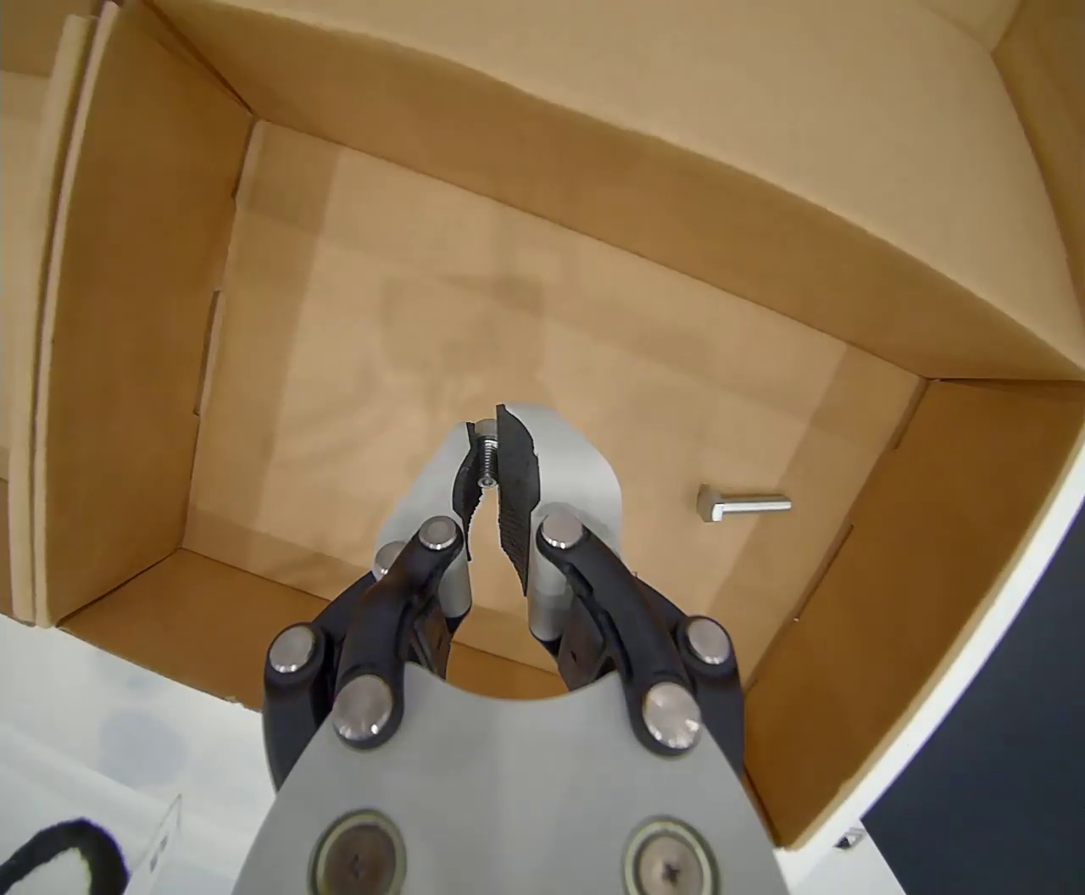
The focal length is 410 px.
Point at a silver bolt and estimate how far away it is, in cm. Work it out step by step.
Position in the image: (744, 506)
Edge pixels: (696, 502), (776, 512)
Apparent size = √((776 − 696)² + (512 − 502)²) = 81 px
Physical size ≈ 3.6 cm
Depth = focal length × physical size / apparent size = 410 × 3.6 / 81 = 18.2 cm
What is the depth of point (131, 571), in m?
0.17
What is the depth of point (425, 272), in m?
0.17
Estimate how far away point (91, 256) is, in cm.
11.9
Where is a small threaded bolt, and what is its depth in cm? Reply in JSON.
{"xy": [486, 454], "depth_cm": 12.4}
